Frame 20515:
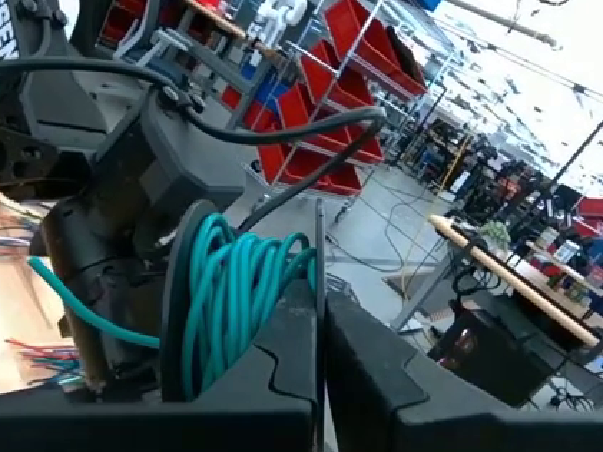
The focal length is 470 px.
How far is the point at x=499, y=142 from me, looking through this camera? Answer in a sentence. The scene depth at the point at x=499, y=142 is 493 centimetres.
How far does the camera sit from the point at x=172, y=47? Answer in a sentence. In camera coordinates, the point at x=172, y=47 has a depth of 361 centimetres.
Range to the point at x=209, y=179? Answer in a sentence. The distance between the lens and the point at x=209, y=179 is 24 centimetres.
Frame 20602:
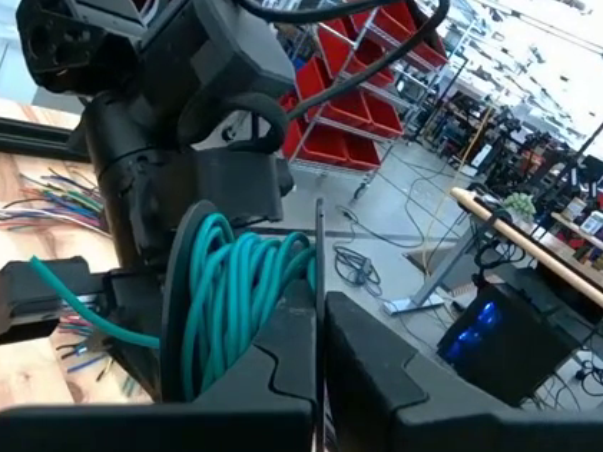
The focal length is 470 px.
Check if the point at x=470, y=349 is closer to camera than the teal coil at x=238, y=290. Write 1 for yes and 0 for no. 0
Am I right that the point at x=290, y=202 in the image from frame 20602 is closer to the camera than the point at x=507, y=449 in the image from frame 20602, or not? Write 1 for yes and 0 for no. 0
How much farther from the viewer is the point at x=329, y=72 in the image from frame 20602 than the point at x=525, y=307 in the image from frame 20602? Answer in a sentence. The point at x=329, y=72 in the image from frame 20602 sits deeper in the scene than the point at x=525, y=307 in the image from frame 20602, by 76 centimetres.
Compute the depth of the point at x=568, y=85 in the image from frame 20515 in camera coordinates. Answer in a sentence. Along the camera's viewing axis, the point at x=568, y=85 in the image from frame 20515 is 453 centimetres out.
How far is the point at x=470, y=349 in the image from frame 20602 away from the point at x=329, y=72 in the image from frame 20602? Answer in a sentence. The direct distance between the point at x=470, y=349 in the image from frame 20602 and the point at x=329, y=72 in the image from frame 20602 works out to 187 centimetres.
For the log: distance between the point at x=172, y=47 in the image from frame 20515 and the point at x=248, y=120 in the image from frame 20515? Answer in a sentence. A string stretched from the point at x=172, y=47 in the image from frame 20515 to the point at x=248, y=120 in the image from frame 20515 would measure 86 centimetres.
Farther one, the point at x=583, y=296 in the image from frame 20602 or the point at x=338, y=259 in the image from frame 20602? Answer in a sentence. Of the point at x=583, y=296 in the image from frame 20602 and the point at x=338, y=259 in the image from frame 20602, the more distant from the viewpoint is the point at x=338, y=259 in the image from frame 20602.
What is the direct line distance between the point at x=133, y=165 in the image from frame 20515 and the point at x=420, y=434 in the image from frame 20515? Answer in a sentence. In the real scene, the point at x=133, y=165 in the image from frame 20515 and the point at x=420, y=434 in the image from frame 20515 are separated by 22 centimetres, point to point.
